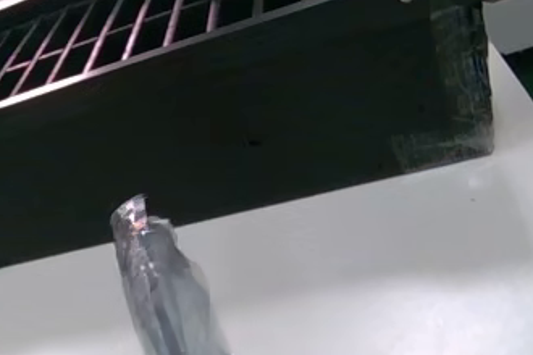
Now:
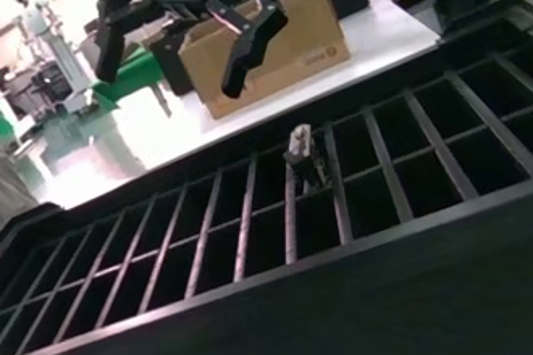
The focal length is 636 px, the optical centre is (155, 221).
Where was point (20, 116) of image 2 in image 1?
out of view
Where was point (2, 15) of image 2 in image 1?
out of view
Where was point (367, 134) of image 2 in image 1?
out of view
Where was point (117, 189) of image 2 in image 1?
out of view
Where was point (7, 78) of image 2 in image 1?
out of view
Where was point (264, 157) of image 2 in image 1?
out of view
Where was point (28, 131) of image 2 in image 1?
out of view
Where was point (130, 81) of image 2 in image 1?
out of view
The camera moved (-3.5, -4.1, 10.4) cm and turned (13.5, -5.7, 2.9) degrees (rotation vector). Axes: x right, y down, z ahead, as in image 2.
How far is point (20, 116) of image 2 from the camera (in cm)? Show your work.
In image 1: out of view, so can't triangulate
Depth ~ 769.9 cm
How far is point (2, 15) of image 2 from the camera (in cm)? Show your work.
In image 1: out of view, so can't triangulate
Depth ~ 766.4 cm
